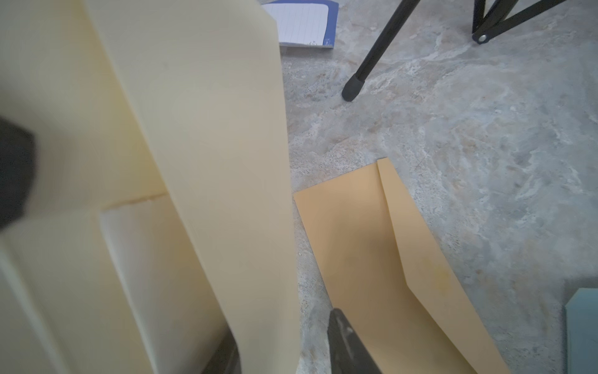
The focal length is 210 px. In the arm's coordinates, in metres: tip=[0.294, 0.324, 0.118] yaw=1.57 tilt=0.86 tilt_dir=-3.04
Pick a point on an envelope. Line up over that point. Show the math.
Envelope: at (391, 282)
Spot straight below the gripper: (303, 304)
Error right in the picture ≈ 0.080 m
Error up in the picture ≈ 0.018 m
Picture right, in the arm's axes = (cos(yaw), sin(yaw)) = (cos(1.57), sin(1.57)) = (0.001, 1.000)
Picture up, in the arm's axes = (-sin(yaw), cos(yaw)) = (-1.000, 0.001)
Move = error right × picture right + error up × picture up = 0.080 × (0.001, 1.000) + 0.018 × (-1.000, 0.001) = (-0.018, 0.080) m
Target = tip + move = (0.294, 0.324) + (-0.018, 0.080) = (0.276, 0.404) m
Length of the move = √((-0.018)² + 0.080²) = 0.082 m
Lined up before moving (within 0.02 m)? 0.082 ≥ 0.02, so no
